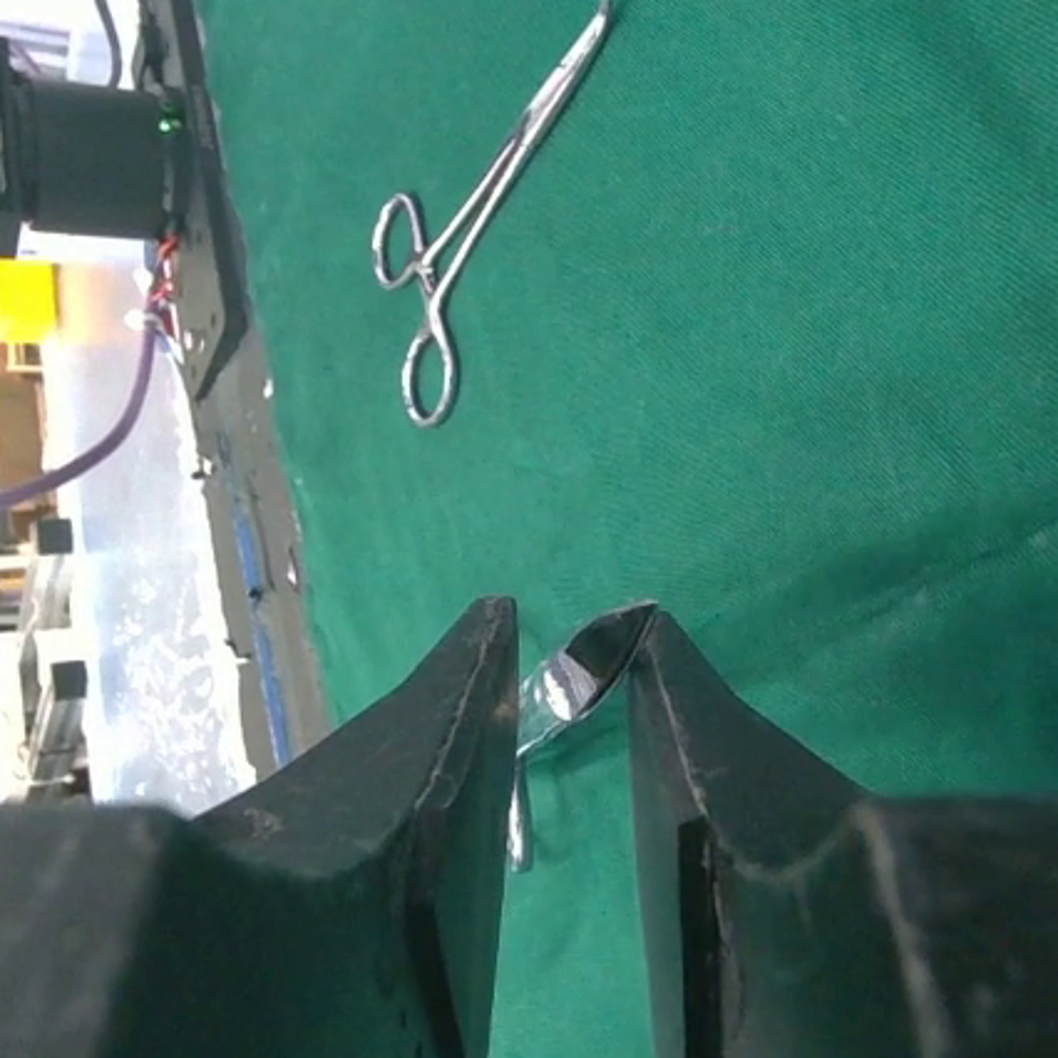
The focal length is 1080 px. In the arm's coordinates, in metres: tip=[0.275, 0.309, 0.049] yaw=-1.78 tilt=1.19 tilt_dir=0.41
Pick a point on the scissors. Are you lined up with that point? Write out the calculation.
Scissors: at (420, 271)
Where the gripper would land, going straight down: (776, 611)
Gap right in the image: about -0.129 m
Gap up in the image: about 0.076 m
Image right, in the arm's axes = (cos(yaw), sin(yaw)) = (cos(-1.78), sin(-1.78)) = (-0.208, -0.978)
Image up, in the arm's axes = (-sin(yaw), cos(yaw)) = (0.978, -0.208)
Move = gap right * image right + gap up * image up = -0.129 * (-0.208, -0.978) + 0.076 * (0.978, -0.208) = (0.101, 0.110) m
Goal = tip + move = (0.275, 0.309) + (0.101, 0.110) = (0.376, 0.419) m
Length of the move = sqrt(0.101^2 + 0.110^2) = 0.149 m
Lined up (within 0.02 m)? 0.149 >= 0.02, so no
